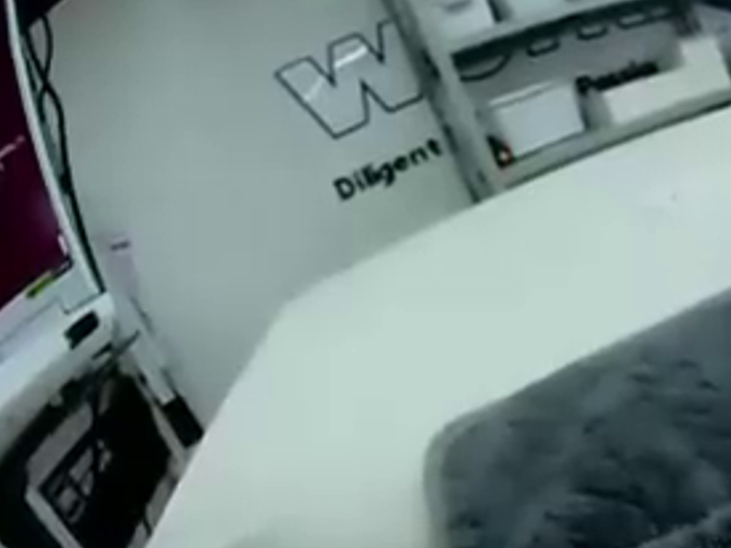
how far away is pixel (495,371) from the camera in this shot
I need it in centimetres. 29.4 cm.
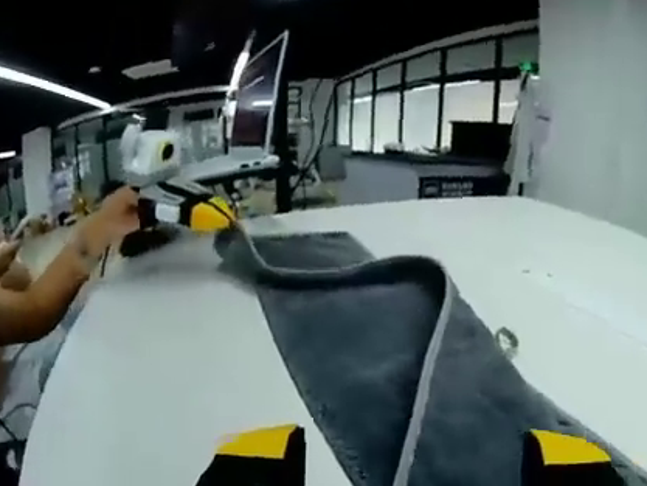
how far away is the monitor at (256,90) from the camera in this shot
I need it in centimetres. 63.3 cm.
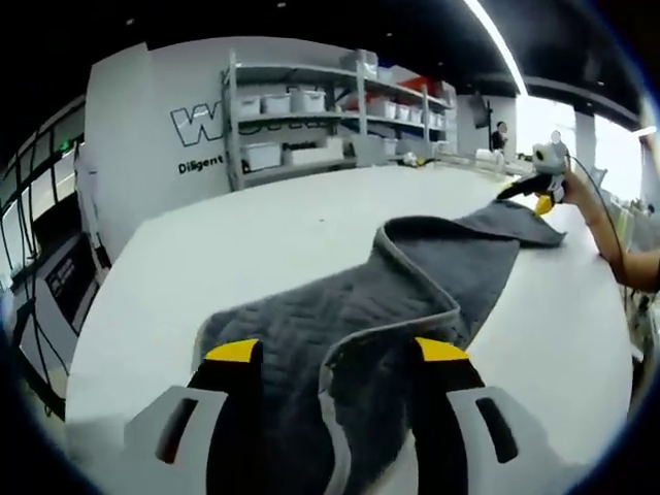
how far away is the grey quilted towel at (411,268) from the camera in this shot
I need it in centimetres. 20.0 cm.
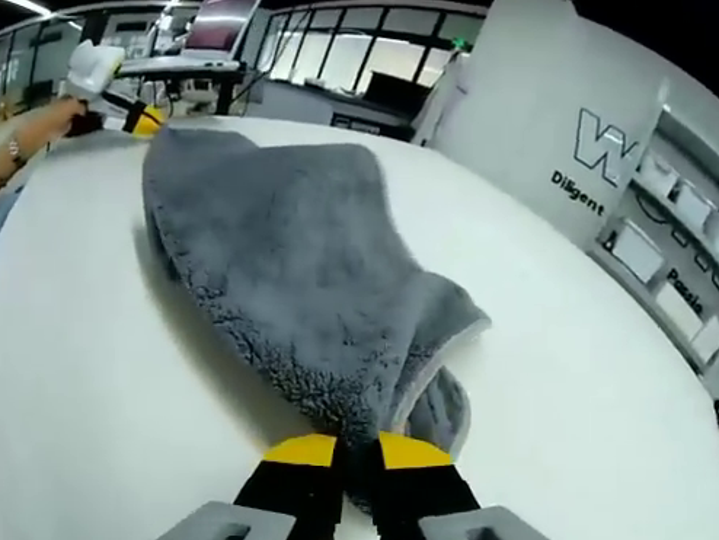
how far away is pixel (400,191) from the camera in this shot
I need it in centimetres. 48.0 cm.
